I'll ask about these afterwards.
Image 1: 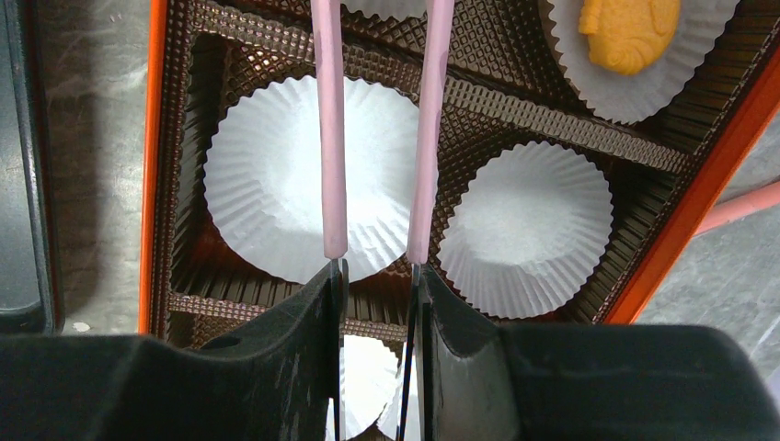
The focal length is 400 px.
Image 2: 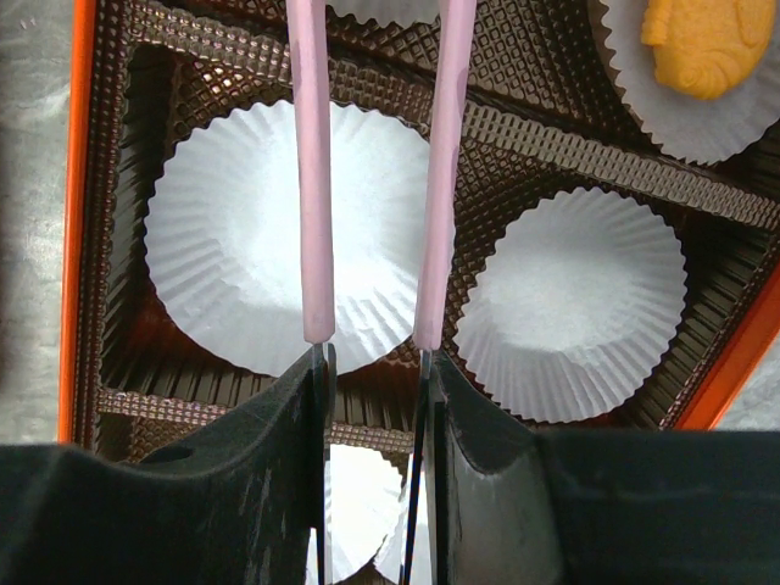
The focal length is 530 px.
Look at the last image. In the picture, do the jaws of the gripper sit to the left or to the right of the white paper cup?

Left

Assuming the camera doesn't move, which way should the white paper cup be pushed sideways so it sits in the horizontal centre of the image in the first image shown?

Left

